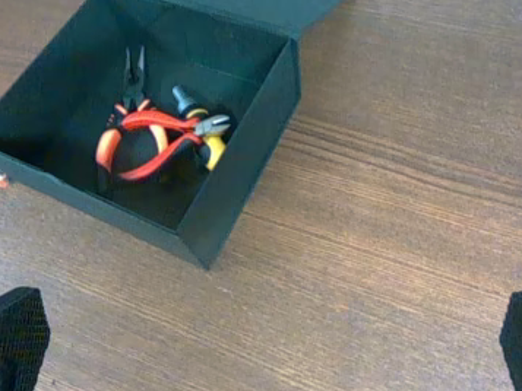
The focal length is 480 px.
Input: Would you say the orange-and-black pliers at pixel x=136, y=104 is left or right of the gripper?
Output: left
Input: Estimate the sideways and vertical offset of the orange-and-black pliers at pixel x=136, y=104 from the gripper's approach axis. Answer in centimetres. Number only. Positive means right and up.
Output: [-13.1, -8.2]
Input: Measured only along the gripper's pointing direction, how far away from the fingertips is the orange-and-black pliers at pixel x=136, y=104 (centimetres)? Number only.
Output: 34.7
